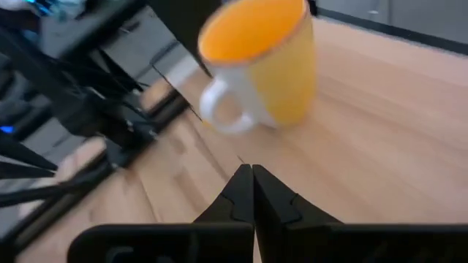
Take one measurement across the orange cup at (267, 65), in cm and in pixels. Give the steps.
Physical size ≈ 8.3 cm
Endpoints: (210, 67), (314, 64)
Size in the image = √((314 - 210)² + (67 - 64)²) = 104 px
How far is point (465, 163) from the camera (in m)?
0.17
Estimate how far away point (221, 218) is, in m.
0.06
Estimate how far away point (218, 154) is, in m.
0.45
